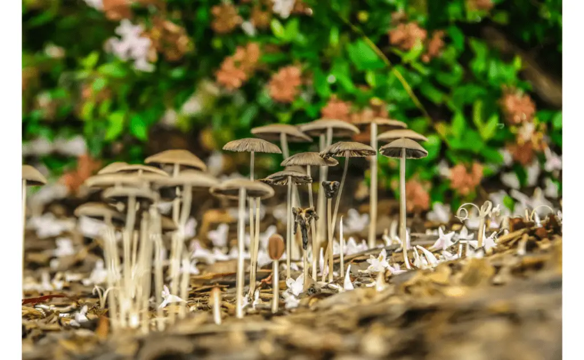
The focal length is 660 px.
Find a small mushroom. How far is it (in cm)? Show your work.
Pixel: (240, 195)
Edge pixels: (239, 318), (241, 178)
Span in pixels = √((241 - 239)² + (318 - 178)²) = 140 px
Physical span ≈ 6.9 cm
Depth = focal length · physical span / span in pixels = 660 · 6.9 / 140 = 32.5 cm
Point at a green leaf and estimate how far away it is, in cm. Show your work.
Pixel: (364, 56)
Edge pixels: (347, 44), (382, 68)
Span in pixels = √((382 - 347)² + (68 - 44)²) = 42 px
Physical span ≈ 2.3 cm
Depth = focal length · physical span / span in pixels = 660 · 2.3 / 42 = 36.1 cm
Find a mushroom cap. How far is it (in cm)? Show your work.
Pixel: (189, 179)
Edge pixels: (155, 182), (217, 178)
Span in pixels = √((217 - 155)² + (182 - 178)²) = 62 px
Physical span ≈ 3.0 cm
Depth = focal length · physical span / span in pixels = 660 · 3.0 / 62 = 31.9 cm
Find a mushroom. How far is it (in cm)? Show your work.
Pixel: (187, 196)
Edge pixels: (171, 320), (189, 169)
Span in pixels = √((189 - 171)² + (320 - 169)²) = 152 px
Physical span ≈ 7.5 cm
Depth = focal length · physical span / span in pixels = 660 · 7.5 / 152 = 32.6 cm
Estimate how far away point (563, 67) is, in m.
0.365
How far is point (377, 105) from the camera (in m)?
0.365
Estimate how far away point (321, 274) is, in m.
0.340
